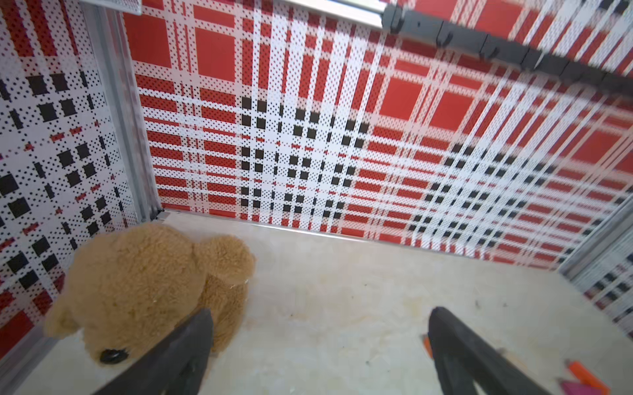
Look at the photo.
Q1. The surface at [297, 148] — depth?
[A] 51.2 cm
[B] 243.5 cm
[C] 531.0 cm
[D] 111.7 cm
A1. A

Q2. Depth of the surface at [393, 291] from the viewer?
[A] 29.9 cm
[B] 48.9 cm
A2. B

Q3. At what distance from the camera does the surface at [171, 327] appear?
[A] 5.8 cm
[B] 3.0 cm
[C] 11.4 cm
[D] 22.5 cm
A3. D

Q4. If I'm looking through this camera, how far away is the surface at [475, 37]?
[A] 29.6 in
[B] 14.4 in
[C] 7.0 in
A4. B

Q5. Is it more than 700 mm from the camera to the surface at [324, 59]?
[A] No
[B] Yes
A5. A

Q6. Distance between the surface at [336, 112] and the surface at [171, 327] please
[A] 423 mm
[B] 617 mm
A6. A

